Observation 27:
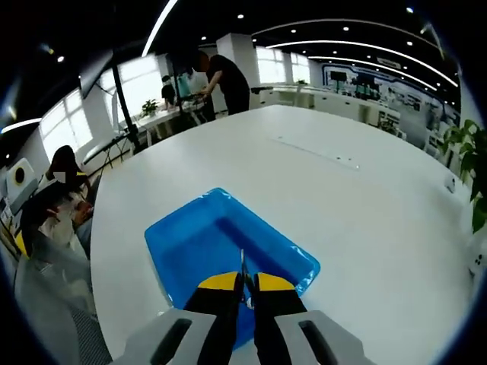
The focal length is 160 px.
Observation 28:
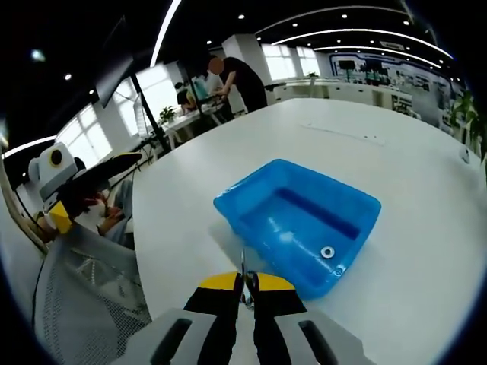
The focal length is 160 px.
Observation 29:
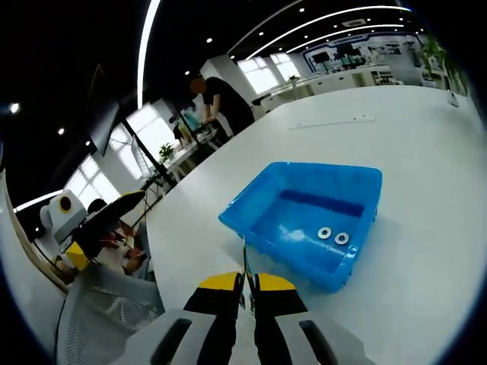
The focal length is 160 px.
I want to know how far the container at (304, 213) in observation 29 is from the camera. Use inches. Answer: 7.9 inches
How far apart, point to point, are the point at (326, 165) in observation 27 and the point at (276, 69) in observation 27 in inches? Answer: 227.5 inches
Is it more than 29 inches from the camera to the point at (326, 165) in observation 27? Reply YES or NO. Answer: NO
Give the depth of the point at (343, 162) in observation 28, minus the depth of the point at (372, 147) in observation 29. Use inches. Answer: 2.2 inches
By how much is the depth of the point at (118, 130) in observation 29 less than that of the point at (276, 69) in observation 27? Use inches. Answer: 47.0 inches
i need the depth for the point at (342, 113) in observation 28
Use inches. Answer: 20.4 inches
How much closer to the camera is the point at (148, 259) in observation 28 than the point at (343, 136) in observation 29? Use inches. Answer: 3.2 inches
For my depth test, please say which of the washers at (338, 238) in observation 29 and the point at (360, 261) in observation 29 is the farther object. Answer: The washers at (338, 238) in observation 29
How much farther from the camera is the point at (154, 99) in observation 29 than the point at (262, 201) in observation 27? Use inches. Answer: 118.1 inches
